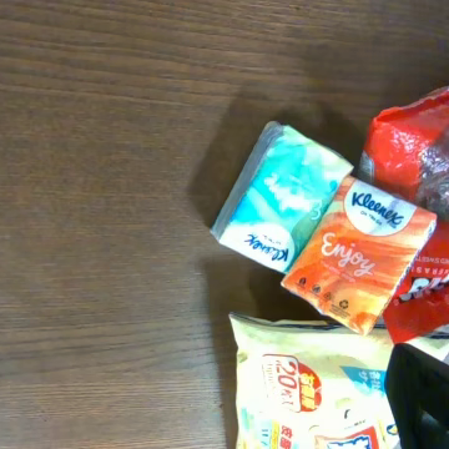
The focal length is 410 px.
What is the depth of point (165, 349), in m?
0.266
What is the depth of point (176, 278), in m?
0.256
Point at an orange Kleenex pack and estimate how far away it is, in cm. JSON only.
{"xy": [348, 270], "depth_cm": 21.9}
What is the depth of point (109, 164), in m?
0.233
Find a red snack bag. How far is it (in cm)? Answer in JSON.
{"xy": [443, 151], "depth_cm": 21.5}
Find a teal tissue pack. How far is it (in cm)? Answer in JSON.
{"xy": [296, 170], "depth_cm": 22.4}
